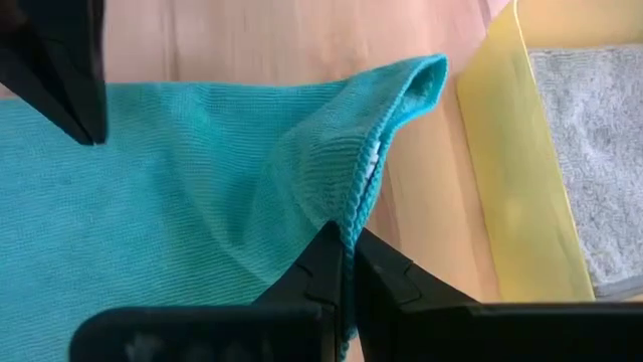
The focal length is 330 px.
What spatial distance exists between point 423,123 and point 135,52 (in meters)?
0.181

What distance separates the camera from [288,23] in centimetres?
21.0

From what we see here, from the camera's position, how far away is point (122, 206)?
16.8 cm

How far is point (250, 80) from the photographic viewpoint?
0.654 feet

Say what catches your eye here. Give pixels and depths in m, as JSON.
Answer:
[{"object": "grey towel", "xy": [593, 151], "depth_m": 0.198}]

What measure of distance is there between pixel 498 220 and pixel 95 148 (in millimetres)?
225

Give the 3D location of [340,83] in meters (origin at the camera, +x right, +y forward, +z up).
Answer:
(0.012, 0.190, 0.055)

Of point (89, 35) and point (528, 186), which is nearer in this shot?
point (89, 35)

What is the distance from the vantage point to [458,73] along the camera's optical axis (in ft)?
0.714

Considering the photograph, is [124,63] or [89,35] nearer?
[89,35]

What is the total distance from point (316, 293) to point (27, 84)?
5.34 inches

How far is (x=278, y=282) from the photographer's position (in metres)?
0.066

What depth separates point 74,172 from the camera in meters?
0.169

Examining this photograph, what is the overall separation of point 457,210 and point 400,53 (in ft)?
0.354

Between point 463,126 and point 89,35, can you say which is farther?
point 463,126

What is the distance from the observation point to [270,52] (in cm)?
20.4

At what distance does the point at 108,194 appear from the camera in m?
0.169

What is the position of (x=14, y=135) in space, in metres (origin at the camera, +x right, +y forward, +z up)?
(-0.159, 0.169, 0.023)
